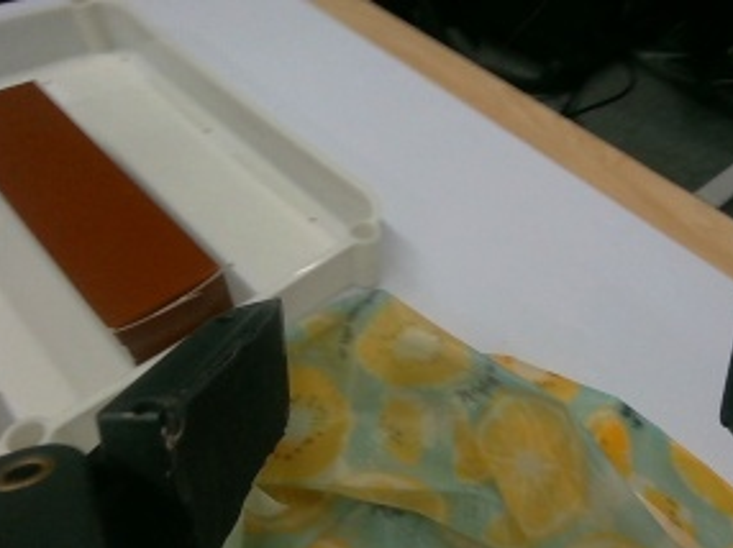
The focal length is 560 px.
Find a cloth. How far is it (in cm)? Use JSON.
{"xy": [472, 490], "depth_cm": 20.9}
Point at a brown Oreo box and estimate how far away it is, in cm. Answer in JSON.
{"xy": [147, 277], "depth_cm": 22.6}
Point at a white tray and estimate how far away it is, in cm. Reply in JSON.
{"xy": [19, 364], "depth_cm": 25.8}
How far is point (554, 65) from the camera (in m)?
1.619
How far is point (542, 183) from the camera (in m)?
0.382
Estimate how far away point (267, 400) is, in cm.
8.5
